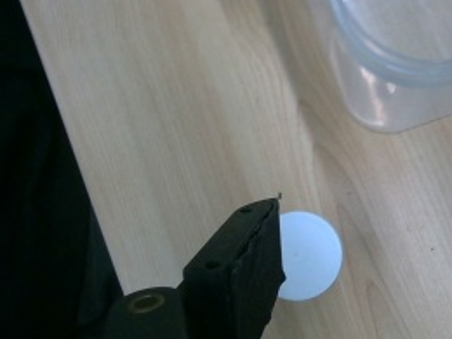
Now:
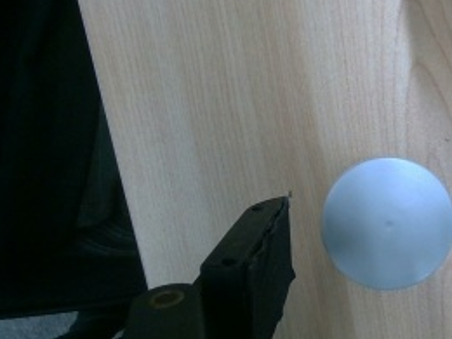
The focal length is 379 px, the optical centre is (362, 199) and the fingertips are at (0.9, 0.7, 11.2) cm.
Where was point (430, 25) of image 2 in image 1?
[320, 118]
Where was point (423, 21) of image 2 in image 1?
[314, 117]
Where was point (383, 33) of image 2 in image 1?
[288, 130]
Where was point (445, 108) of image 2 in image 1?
[343, 172]
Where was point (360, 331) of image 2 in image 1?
out of view
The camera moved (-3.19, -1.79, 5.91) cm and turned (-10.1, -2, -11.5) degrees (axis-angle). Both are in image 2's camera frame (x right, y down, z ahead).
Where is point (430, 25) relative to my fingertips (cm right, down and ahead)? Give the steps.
Match in image 1: (320, 118)
Lens distortion: small
Without the rotation = (320, 118) rotated by (10.1, 2, 11.5) degrees = (356, 39)
Shift in x = 356 - 430 = -74 px
Pixels from centre = 356 - 362 = -6 px
Depth = (focal length * move right - pixels from centre * move ahead) / shift = (379 * (-3.19) - (-6) * 5.91) / (-74) = (-1209.01 - (-35.46)) / (-74) = -1173.55 / (-74) = 15.9 cm
Right of the camera = (x - centre x) * depth / focal length = (430 - 362) * 15.9 / 379 = 2.9 cm
Down from the camera = (y - centre y) * depth / focal length = (25 - 199) * 15.9 / 379 = -7.3 cm
From the fingertips = (right, down, depth) - fingertips = (2.9, -7.3, 15.9) - (0.9, 0.7, 11.2) = (2.0, -8.0, 4.7) cm
Is that point where the fingertips would close? no
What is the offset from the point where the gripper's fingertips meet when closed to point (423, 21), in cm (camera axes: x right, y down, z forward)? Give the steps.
Match in image 1: (314, 117)
Lens distortion: small
Without the rotation = (314, 117) rotated by (10.1, 2, 11.5) degrees = (350, 37)
Shift in x = 350 - 423 = -73 px
Pixels from centre = 350 - 362 = -12 px
Depth = (focal length * move right - pixels from centre * move ahead) / shift = (379 * (-3.19) - (-12) * 5.91) / (-73) = (-1209.01 - (-70.92)) / (-73) = -1138.09 / (-73) = 15.6 cm
Right of the camera = (x - centre x) * depth / focal length = (423 - 362) * 15.6 / 379 = 2.5 cm
Down from the camera = (y - centre y) * depth / focal length = (21 - 199) * 15.6 / 379 = -7.3 cm
From the fingertips = (right, down, depth) - fingertips = (2.5, -7.3, 15.6) - (0.9, 0.7, 11.2) = (1.6, -8.0, 4.4) cm
Is that point where the fingertips would close? no
